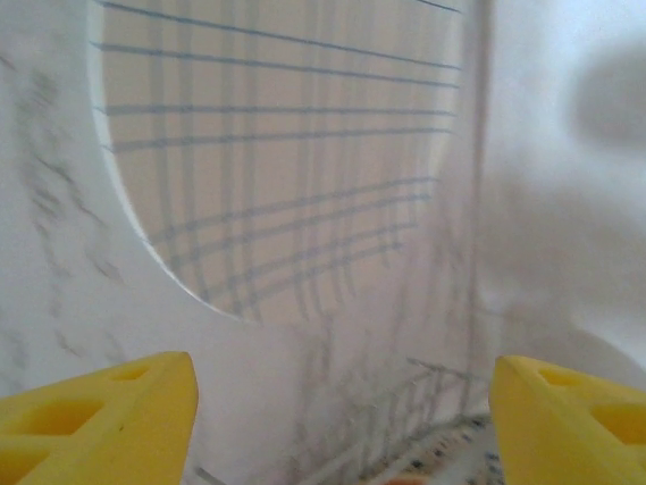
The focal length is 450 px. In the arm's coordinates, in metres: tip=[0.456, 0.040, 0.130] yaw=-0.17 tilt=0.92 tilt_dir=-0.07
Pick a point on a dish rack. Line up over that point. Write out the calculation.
Dish rack: at (403, 417)
Going straight down, the gripper lands at: (88, 233)
Error right in the image ~ 0.248 m
Error up in the image ~ -0.293 m
Image right, in the arm's axes = (cos(yaw), sin(yaw)) = (cos(-0.17), sin(-0.17)) = (0.986, -0.169)
Image up, in the arm's axes = (-sin(yaw), cos(yaw)) = (0.169, 0.986)
Move = error right * image right + error up * image up = 0.248 * (0.986, -0.169) + (-0.293) * (0.169, 0.986) = (0.195, -0.331) m
New position = tip + move = (0.456, 0.040) + (0.195, -0.331) = (0.651, -0.291) m
Length of the move = sqrt(0.195**2 + (-0.331)**2) = 0.384 m
Already lined up (within 0.02 m)? 0.384 >= 0.02, so no
